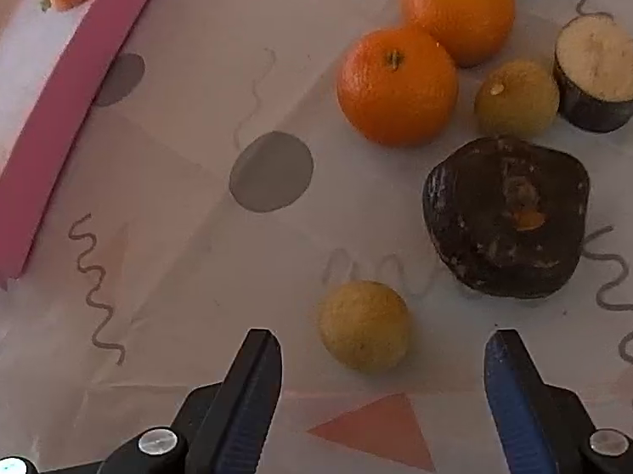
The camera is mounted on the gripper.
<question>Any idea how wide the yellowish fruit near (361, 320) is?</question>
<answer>2.6 centimetres</answer>
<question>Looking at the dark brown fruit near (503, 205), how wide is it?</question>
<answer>4.6 centimetres</answer>
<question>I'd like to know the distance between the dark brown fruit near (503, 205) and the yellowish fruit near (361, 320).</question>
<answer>4.9 centimetres</answer>
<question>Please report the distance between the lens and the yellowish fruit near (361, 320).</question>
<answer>13.7 centimetres</answer>
